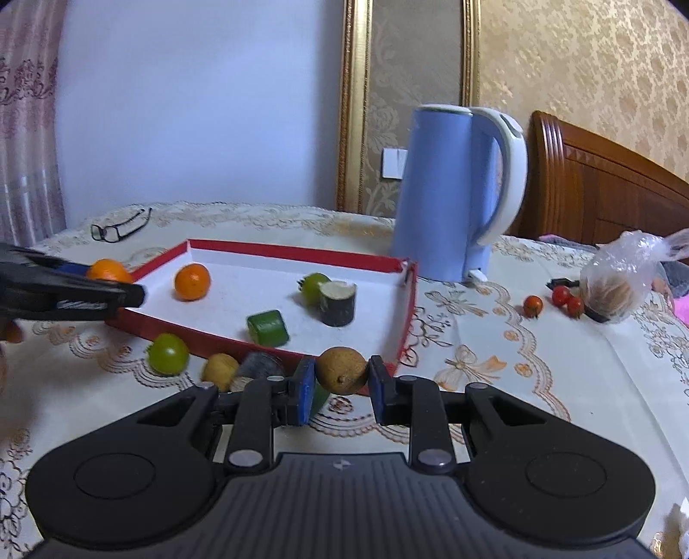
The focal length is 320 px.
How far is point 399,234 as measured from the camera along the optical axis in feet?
1.461

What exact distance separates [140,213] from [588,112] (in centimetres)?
147.9

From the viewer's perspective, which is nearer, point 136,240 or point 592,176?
point 136,240

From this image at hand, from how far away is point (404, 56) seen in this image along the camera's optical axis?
2.444ft

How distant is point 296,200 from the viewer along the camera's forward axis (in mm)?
1029

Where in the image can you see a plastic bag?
[619,275]

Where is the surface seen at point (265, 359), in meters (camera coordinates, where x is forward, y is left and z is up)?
(0.219, 0.053, -0.051)

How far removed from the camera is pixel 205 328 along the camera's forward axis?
29.6cm

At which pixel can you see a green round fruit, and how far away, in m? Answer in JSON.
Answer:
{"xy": [168, 354], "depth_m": 0.225}

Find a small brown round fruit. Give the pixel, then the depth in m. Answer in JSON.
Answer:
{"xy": [341, 371], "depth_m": 0.132}

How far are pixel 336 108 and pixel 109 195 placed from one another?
93.4 centimetres

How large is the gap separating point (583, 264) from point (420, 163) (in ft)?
1.402

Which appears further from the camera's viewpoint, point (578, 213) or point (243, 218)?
point (578, 213)

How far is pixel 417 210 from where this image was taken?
0.400 meters

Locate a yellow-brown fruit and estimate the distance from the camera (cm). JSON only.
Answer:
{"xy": [220, 371], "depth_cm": 21.9}

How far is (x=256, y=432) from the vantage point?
0.218 ft

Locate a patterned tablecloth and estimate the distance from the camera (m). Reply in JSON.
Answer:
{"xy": [495, 344], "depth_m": 0.288}

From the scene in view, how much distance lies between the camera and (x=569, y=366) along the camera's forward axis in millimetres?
252

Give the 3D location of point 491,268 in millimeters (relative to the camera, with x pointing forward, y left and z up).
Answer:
(461, -233, 29)

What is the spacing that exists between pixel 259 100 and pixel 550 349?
101.8 centimetres

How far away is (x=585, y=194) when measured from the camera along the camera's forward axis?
834 mm

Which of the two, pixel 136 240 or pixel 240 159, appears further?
pixel 240 159
